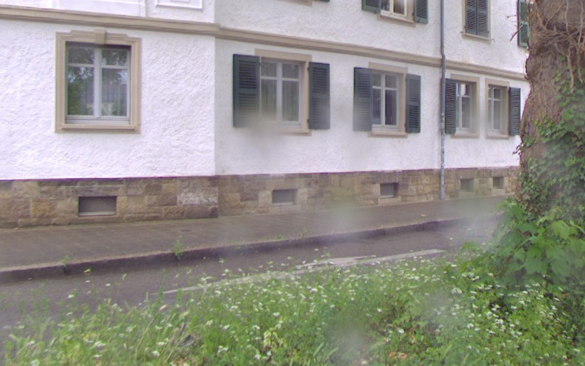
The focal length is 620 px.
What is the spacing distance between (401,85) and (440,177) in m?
2.85

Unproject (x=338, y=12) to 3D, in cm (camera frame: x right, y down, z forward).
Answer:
(112, -398, 1487)

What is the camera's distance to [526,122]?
198 inches

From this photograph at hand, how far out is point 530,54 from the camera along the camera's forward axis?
499 cm

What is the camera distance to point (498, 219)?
14.6 feet

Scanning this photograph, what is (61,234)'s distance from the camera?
10.6 metres

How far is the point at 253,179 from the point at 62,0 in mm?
5090

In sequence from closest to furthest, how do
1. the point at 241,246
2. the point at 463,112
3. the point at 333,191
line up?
the point at 241,246 → the point at 333,191 → the point at 463,112

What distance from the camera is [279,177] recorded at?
1400 centimetres

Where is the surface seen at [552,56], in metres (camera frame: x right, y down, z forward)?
(2.08, -0.96, 4.79)

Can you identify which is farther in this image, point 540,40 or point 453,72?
point 453,72

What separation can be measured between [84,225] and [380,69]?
826cm

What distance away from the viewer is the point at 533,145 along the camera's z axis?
4.86 metres

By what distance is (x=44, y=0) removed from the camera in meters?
11.7

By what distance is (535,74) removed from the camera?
4922 millimetres

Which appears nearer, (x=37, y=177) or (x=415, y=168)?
(x=37, y=177)

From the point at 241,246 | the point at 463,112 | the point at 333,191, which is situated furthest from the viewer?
the point at 463,112

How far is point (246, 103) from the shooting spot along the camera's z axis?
13.5 meters

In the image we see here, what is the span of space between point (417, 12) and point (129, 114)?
328 inches

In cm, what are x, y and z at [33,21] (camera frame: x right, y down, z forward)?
(-475, -287, 1164)

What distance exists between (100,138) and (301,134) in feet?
14.7

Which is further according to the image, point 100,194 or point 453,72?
point 453,72

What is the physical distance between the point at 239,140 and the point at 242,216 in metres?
1.58
